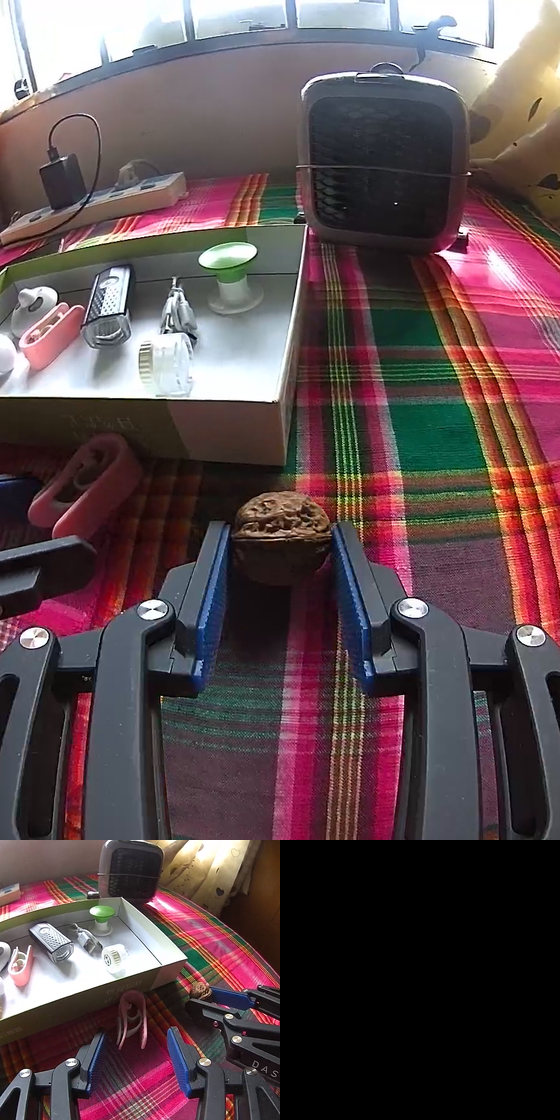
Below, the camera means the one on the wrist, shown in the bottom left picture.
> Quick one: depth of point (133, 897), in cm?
27.5cm.
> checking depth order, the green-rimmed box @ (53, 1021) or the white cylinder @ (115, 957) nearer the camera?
The green-rimmed box.
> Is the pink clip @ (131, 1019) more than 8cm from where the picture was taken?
Yes.
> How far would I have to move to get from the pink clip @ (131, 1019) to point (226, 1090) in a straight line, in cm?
9.2cm.
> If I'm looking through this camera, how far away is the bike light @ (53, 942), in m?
0.146m.
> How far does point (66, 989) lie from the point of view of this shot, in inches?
5.6in.
